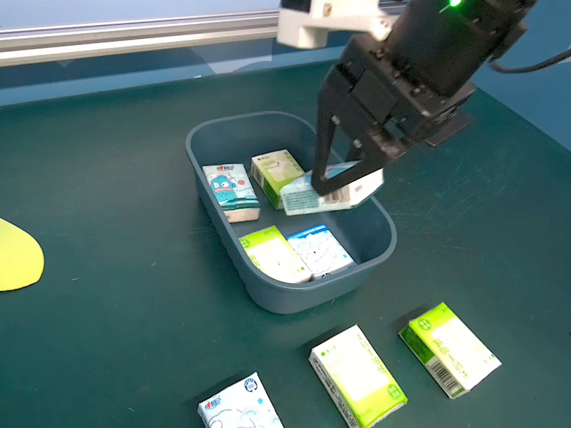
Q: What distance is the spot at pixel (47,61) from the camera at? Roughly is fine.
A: 46 centimetres
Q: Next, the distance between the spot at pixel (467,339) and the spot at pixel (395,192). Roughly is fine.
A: 21 centimetres
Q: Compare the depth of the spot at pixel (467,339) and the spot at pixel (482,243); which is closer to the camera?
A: the spot at pixel (467,339)
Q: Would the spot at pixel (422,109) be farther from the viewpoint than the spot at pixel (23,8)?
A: no
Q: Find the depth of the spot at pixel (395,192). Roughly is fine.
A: 48 centimetres
